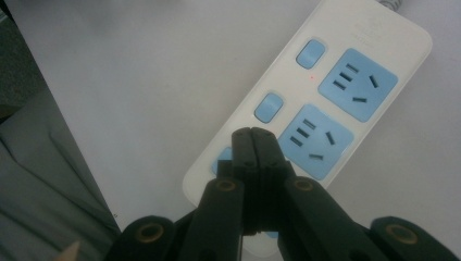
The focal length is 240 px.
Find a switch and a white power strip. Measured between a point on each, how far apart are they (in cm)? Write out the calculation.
Switch: at (269, 107), depth ≈ 14.3 cm
White power strip: at (326, 114), depth ≈ 13.8 cm
Difference in the image plane ≈ 3.3 cm
Depth difference = 14.3 − 13.8 = 0.5 cm
Total distance = √(difference in the image plane² + depth difference²) = √(3.3² + 0.5²) = 3.3 cm
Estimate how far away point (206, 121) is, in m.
0.177
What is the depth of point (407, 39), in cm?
13.8
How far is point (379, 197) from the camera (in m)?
0.157
